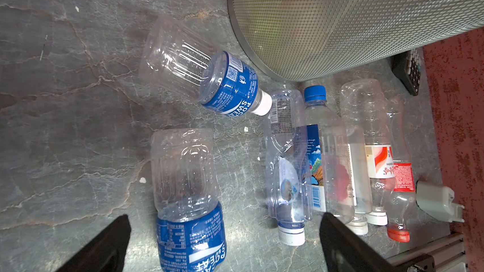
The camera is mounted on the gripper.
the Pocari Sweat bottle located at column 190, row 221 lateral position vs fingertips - Left 3.0cm.
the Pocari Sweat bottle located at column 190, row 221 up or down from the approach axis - Down.
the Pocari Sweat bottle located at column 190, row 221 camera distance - 16.3cm.
